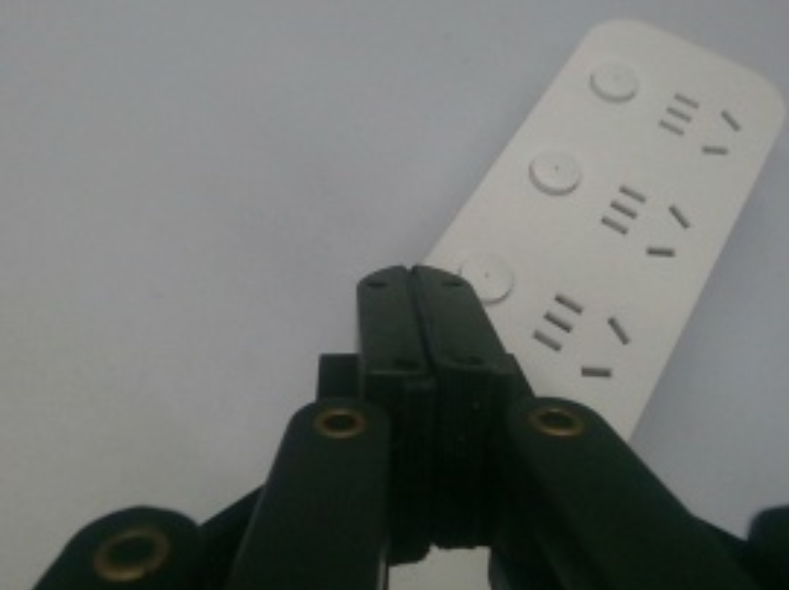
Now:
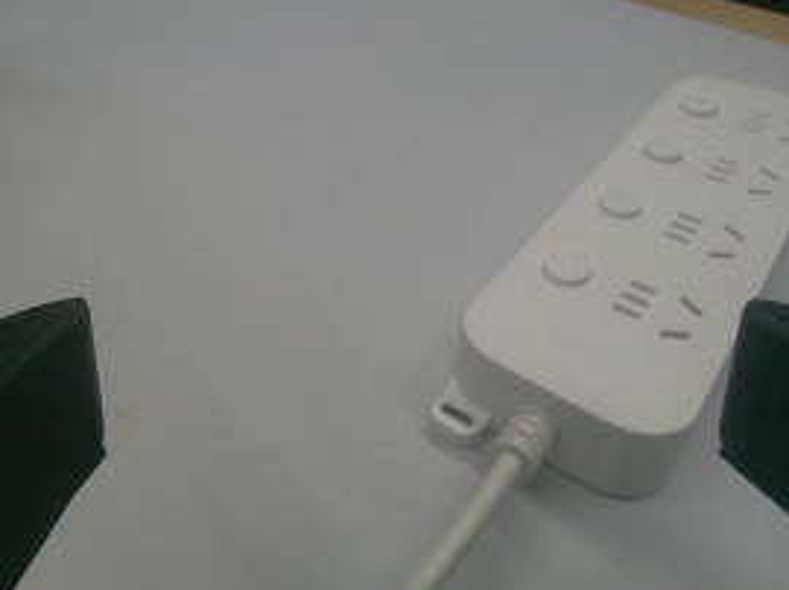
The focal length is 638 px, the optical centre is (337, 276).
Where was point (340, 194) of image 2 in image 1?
[154, 197]
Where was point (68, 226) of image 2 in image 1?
out of view
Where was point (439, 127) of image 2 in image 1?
[292, 69]
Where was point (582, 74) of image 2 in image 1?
out of view
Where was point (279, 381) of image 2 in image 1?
[61, 521]
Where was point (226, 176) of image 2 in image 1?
[5, 167]
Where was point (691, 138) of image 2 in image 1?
[593, 147]
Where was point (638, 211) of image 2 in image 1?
[505, 295]
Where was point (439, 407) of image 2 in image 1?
hidden
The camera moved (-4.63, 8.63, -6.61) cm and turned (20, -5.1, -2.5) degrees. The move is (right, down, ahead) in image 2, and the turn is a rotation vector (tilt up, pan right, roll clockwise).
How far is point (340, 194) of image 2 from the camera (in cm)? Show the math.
Same point in image 1: (154, 197)
Lens distortion: small
With the camera's turn undone = (154, 197) rotated by (-20, 5.1, 2.5) degrees = (211, 415)
Shift in y = 415 - 194 = 221 px
Pixels from centre = 415 - 276 = 139 px
Depth = (focal length * move down - pixels from centre * move ahead) / shift = (638 * 8.63 - 139 * (-6.61)) / 221 = (5505.94 - (-918.79)) / 221 = 6424.73 / 221 = 29.1 cm
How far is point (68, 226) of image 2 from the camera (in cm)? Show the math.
Same point in image 1: out of view, so can't triangulate
Estimated depth: about 28.1 cm
